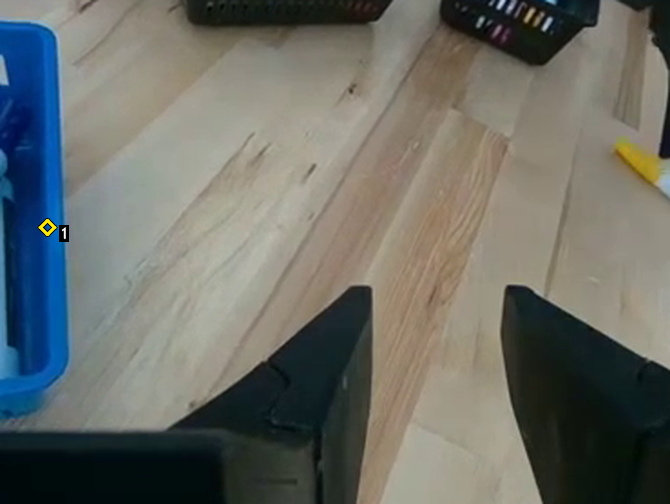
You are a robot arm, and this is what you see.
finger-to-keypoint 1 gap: 5.4 inches.
